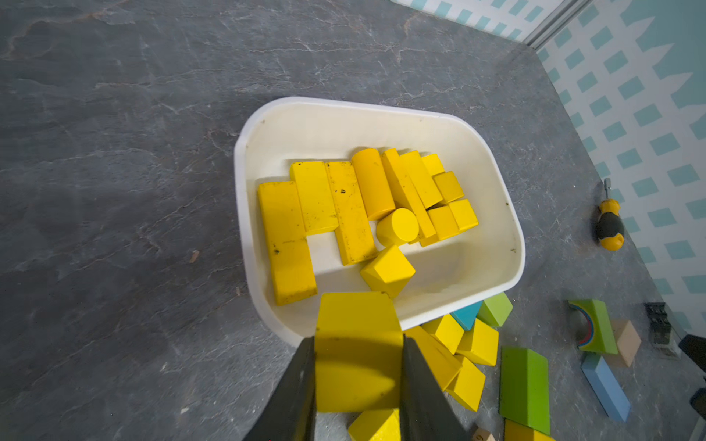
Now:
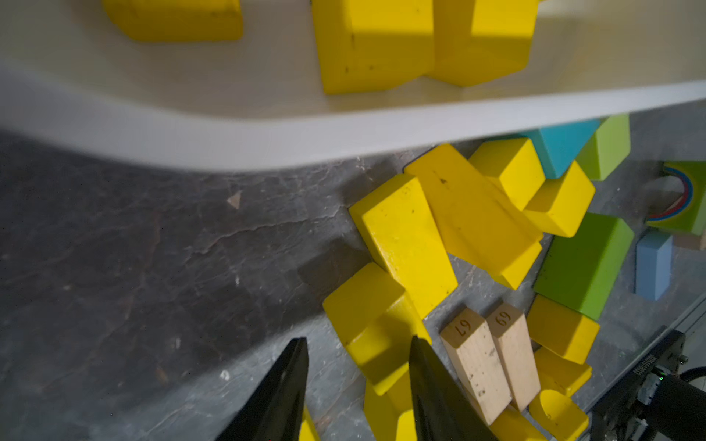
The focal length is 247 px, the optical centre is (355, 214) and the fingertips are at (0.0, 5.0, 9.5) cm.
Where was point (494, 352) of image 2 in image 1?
out of view
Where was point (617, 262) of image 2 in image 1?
[543, 382]
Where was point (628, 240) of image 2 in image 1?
[545, 364]
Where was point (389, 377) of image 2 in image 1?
out of view
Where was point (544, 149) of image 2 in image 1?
[456, 316]
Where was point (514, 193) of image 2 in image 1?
[447, 342]
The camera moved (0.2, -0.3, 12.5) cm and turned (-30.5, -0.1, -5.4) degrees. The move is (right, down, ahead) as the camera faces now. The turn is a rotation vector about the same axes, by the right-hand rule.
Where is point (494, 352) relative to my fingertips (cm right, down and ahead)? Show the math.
Same point in image 1: out of view, so can't triangulate
Depth ≈ 14.8 cm
Right of the camera ≈ 8.3 cm
Down from the camera ≈ 7.8 cm
From the fingertips = (right, down, depth) − fingertips = (8.3, 7.8, 14.8) − (0.0, 5.0, 9.5) = (8.3, 2.8, 5.3) cm
Between the fingers? no
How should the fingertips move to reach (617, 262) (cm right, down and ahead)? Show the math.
Same point in image 1: (543, 382)
Lens distortion: small
Corrected for the turn = (543, 382) rotated by (30.5, 0.1, 5.4) degrees = (501, 243)
Shift in x = 501 − 617 = -116 px
Pixels from centre = 501 − 355 = 146 px
Depth = (focal length × move right − pixels from centre × move ahead) ÷ shift = (247 × 0.2 − 146 × 12.5) ÷ (-116) = (49.4 − 1825) ÷ (-116) = -1775.6 ÷ (-116) = 15.3 cm
Right of the camera ≈ 16.3 cm
Down from the camera ≈ 2.8 cm
From the fingertips = (right, down, depth) − fingertips = (16.3, 2.8, 15.3) − (0.0, 5.0, 9.5) = (16.3, -2.2, 5.8) cm
Between the fingers? no
